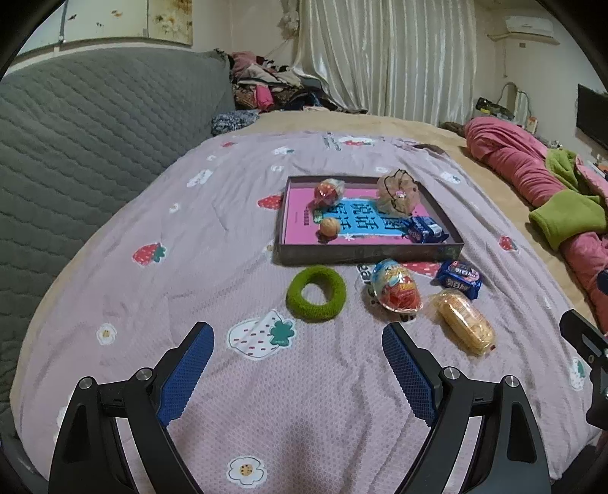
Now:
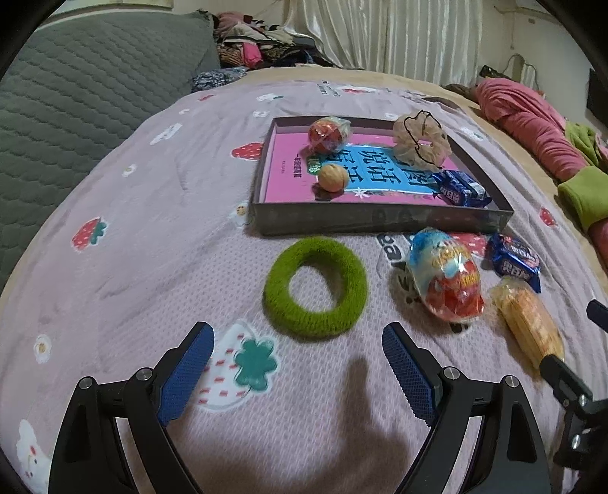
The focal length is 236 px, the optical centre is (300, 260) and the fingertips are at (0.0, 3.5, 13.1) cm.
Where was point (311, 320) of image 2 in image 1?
[314, 309]
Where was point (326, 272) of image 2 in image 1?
[323, 286]
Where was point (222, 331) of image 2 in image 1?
[262, 316]
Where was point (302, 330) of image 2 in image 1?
[309, 314]
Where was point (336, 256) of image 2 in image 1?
[328, 276]
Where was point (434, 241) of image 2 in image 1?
[386, 266]
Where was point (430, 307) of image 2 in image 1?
[382, 303]
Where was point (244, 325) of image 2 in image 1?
[275, 313]
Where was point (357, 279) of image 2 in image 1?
[340, 288]
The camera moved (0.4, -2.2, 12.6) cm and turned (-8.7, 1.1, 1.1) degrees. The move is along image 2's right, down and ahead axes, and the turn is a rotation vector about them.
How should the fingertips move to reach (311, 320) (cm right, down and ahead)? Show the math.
In image 1: (314, 309)
Lens distortion: small
With the camera's turn undone = (314, 309) rotated by (8.7, -1.1, -1.1) degrees = (310, 272)
Shift in y = 272 - 320 = -48 px
Pixels from centre = 272 - 260 = 12 px
Depth = (focal length · move down - pixels from centre · move ahead) / shift = (236 · (-2.2) - 12 · 12.6) / (-48) = (-519.2 - 151.2) / (-48) = -670.4 / (-48) = 14.0 cm
Right of the camera = (x - centre x) · depth / focal length = (311 - 300) · 14.0 / 236 = 0.7 cm
Down from the camera = (y - centre y) · depth / focal length = (320 - 260) · 14.0 / 236 = 3.6 cm
Offset = (right, down, depth) - fingertips = (0.7, 3.6, 14.0) - (0.0, 3.5, 13.1) = (0.7, 0.1, 0.9) cm
Between the fingers? maybe
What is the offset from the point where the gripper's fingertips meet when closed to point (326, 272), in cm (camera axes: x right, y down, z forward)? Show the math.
In image 1: (323, 286)
Lens distortion: small
With the camera's turn undone = (323, 286) rotated by (8.7, -1.1, -1.1) degrees = (318, 250)
Shift in y = 250 - 272 = -22 px
Pixels from centre = 250 - 260 = -10 px
Depth = (focal length · move down - pixels from centre · move ahead) / shift = (236 · (-2.2) - (-10) · 12.6) / (-22) = (-519.2 - (-126)) / (-22) = -393.2 / (-22) = 17.9 cm
Right of the camera = (x - centre x) · depth / focal length = (326 - 300) · 17.9 / 236 = 2.0 cm
Down from the camera = (y - centre y) · depth / focal length = (272 - 260) · 17.9 / 236 = 0.9 cm
Offset = (right, down, depth) - fingertips = (2.0, 0.9, 17.9) - (0.0, 3.5, 13.1) = (2.0, -2.6, 4.8) cm
Between the fingers? no
